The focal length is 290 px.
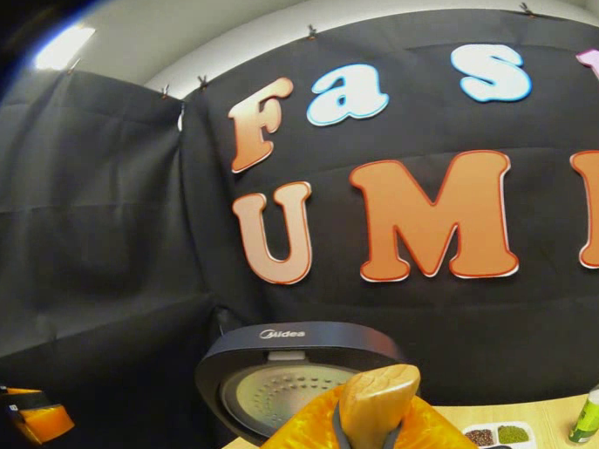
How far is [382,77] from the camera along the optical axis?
0.64 metres

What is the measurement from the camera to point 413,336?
1.855 ft

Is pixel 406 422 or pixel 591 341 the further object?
pixel 591 341

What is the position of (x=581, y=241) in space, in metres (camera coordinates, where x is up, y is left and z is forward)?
(-0.013, -0.588, 0.360)

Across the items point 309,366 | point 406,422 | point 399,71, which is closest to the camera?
point 406,422

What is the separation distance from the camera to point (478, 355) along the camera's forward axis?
18.64 inches

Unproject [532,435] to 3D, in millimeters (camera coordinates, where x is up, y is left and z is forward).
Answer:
(-463, -428, 234)

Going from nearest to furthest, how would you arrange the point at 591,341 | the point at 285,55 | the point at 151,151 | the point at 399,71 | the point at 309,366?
the point at 309,366 → the point at 591,341 → the point at 399,71 → the point at 285,55 → the point at 151,151

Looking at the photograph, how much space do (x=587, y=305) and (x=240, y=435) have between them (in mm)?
722

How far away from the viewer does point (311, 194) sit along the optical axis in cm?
72.7

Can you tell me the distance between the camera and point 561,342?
0.36m

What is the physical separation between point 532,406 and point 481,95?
0.87 meters

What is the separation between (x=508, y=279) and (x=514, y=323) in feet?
0.39

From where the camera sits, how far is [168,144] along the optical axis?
1.05 metres

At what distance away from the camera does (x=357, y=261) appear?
0.65 metres

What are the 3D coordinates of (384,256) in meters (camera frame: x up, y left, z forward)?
(-0.082, -0.192, 0.608)

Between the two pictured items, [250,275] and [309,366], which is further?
[250,275]

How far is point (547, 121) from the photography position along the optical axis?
0.40 m

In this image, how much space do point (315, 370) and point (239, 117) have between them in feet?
3.12

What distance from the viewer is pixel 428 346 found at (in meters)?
0.54

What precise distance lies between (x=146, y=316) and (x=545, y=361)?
1.12 meters

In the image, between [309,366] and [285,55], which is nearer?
[309,366]

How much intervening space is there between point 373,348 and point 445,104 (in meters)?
0.63
